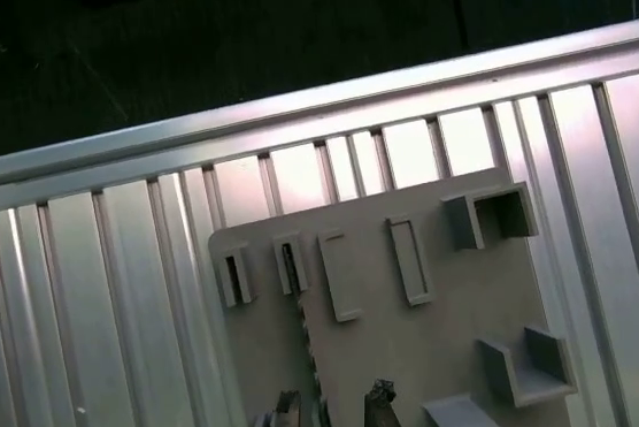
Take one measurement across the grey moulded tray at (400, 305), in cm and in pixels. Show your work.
Physical size ≈ 20.6 cm
Edges: (240, 380), (543, 312)
Size in pixels = √((543 - 240)² + (380 - 312)²) = 311 px
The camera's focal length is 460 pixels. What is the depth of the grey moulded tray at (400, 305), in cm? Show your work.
Distance from the camera = focal length · physical size / size in pixels = 460 · 20.6 / 311 = 30.5 cm
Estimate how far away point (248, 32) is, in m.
1.142
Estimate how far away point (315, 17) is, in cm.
114.1
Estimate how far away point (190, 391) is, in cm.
30.7
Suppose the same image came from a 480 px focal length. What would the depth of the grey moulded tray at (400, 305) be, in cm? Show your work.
Distance from the camera = focal length · physical size / size in pixels = 480 · 20.6 / 311 = 31.8 cm
